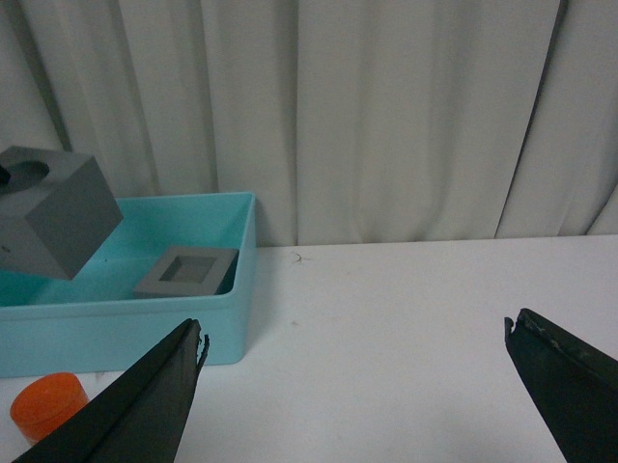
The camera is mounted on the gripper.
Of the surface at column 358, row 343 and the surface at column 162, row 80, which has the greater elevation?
the surface at column 162, row 80
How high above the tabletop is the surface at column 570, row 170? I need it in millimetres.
126mm
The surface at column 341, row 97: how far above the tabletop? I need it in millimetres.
235mm
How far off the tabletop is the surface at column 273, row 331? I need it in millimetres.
0mm
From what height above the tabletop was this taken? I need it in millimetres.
337mm
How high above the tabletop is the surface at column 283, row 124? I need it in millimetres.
199mm
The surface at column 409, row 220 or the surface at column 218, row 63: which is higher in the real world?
the surface at column 218, row 63
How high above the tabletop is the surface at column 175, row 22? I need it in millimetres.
322mm
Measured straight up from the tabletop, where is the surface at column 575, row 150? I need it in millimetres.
156mm
